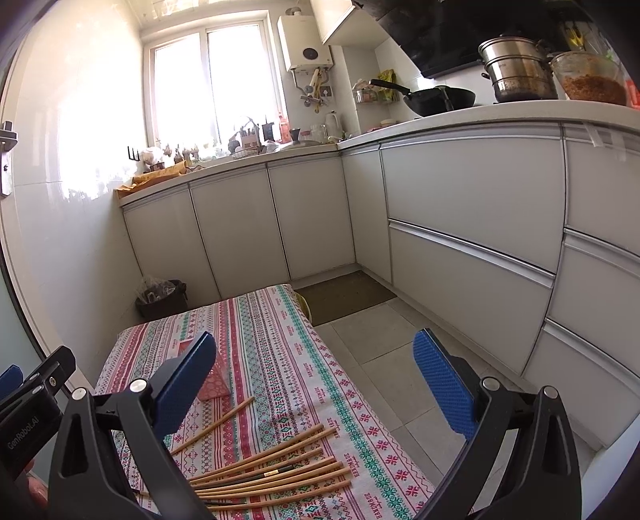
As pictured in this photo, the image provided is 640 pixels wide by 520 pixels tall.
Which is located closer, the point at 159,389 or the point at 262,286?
the point at 159,389

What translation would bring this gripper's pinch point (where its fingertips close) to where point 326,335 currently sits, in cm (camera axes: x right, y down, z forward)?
(4.3, 25.5, 86.9)

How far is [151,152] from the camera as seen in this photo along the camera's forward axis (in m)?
1.295

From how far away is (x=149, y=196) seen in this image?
973mm

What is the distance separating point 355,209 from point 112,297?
48.06 inches

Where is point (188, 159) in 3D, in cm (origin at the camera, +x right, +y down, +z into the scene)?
(-89.9, -74.9, 145.8)

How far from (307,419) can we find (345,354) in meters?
0.569

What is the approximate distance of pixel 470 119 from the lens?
16.81 inches

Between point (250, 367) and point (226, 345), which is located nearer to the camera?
point (250, 367)

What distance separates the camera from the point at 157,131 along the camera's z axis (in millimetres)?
1380

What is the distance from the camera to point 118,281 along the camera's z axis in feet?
2.664

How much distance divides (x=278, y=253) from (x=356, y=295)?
1.498 ft

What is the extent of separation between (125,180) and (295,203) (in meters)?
0.988

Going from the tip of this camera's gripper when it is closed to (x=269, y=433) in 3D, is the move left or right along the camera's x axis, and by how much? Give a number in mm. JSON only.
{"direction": "left", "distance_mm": 71}

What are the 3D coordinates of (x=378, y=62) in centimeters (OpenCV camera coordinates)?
(44.4, -143.9, 126.9)

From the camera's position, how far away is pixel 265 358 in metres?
0.478

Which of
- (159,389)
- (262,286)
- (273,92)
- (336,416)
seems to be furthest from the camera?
(273,92)

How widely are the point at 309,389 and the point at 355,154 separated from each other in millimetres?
1018

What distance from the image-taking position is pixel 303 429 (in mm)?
307

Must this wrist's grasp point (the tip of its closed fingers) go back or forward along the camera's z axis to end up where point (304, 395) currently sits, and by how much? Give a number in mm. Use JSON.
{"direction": "forward", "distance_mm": 239}

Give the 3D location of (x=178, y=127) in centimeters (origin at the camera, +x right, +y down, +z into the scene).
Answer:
(-103.1, -103.1, 142.9)

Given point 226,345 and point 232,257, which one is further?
point 232,257

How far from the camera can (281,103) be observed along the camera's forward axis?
1.529 m

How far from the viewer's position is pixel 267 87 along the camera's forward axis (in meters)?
1.516

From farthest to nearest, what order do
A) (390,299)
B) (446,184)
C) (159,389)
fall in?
(390,299)
(446,184)
(159,389)

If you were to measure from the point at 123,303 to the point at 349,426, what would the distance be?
1.010 m

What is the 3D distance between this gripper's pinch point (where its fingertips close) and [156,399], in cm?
8.8
